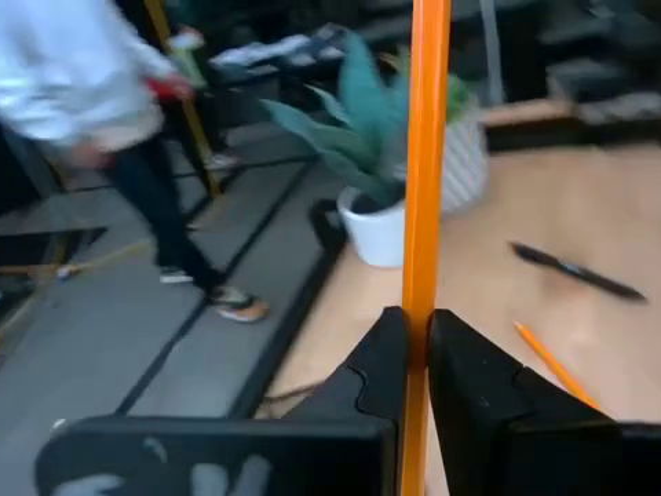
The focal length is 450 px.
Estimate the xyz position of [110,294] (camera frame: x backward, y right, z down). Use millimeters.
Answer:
(-2521, -1197, 254)

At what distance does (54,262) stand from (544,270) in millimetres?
3370

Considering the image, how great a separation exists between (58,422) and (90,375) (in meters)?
0.226

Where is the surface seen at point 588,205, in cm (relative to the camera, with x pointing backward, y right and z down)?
(-50.8, 30.8, -5.0)

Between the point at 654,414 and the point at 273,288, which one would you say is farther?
the point at 273,288

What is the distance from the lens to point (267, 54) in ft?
7.381

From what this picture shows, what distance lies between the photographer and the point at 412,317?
9.8cm

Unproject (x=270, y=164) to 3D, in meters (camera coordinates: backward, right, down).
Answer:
(-3.319, -0.432, -0.611)

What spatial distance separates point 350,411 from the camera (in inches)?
2.30

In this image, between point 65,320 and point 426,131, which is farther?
point 65,320

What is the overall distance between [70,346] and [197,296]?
65.6cm

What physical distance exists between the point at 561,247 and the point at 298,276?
1668 millimetres

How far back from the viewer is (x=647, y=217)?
0.461 metres

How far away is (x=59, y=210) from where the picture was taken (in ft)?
12.935

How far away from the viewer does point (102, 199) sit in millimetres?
3864

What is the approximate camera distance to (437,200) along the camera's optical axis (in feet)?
0.309

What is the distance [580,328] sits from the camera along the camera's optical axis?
1.249 feet

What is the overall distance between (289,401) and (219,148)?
3659 mm

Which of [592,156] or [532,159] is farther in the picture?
[532,159]

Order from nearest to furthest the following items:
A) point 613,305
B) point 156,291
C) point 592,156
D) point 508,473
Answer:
point 508,473 → point 613,305 → point 592,156 → point 156,291

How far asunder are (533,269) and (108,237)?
323.5 cm

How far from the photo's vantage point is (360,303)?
504 millimetres

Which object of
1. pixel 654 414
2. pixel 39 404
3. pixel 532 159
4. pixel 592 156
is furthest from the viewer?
pixel 39 404
